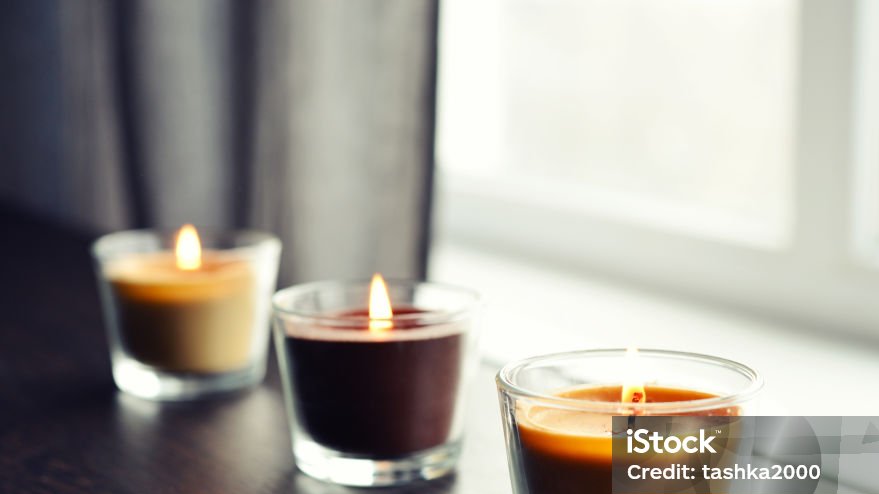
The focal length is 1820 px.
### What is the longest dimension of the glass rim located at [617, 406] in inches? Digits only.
3.7

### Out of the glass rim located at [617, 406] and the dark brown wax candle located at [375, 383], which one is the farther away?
dark brown wax candle

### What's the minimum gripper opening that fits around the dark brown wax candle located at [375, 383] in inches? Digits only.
2.7

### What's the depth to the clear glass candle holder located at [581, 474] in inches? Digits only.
24.4

